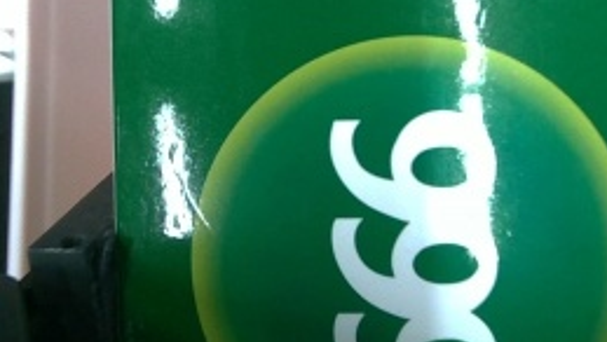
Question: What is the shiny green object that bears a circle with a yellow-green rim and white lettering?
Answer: Box

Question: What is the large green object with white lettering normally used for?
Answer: It is normally used to hold and protect a product.

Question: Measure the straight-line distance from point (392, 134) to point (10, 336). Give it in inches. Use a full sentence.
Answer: Between point (392, 134) and point (10, 336), the distance is 2.0 inches.

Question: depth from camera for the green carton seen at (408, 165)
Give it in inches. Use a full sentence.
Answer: The picture puts the green carton seen at (408, 165) at a depth of 2.5 inches.

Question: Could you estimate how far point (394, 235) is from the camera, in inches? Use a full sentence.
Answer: From the viewpoint of this photo, point (394, 235) is 2.6 inches away.

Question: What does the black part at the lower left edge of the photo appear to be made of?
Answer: Hard plastic

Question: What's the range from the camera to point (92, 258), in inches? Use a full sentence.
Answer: Point (92, 258) lies at roughly 2.7 inches from the camera.

